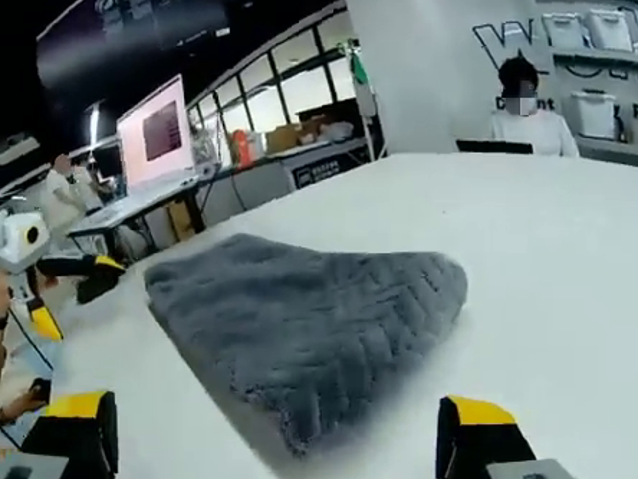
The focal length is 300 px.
Question: Which one's further back, pixel <417, 124> or pixel <479, 285>?
Answer: pixel <417, 124>

Question: Report the depth value at pixel <170, 173>. Report lengths in metres.
Answer: approx. 0.66 metres

Question: Is the distance from the camera to pixel <319, 28> greater than the distance to pixel <472, 105>?
Answer: yes

Question: How far away from the viewer does pixel <357, 88> sit? Report lengths in metres.
Answer: approx. 2.30 metres

Question: Estimate how far from the lens pixel <305, 105> is. Report lengths in metres.
Answer: approx. 4.04 metres

Question: Please determine how far apart pixel <357, 88> and pixel <417, 124> are. Report lengths in metres.
Answer: approx. 0.61 metres

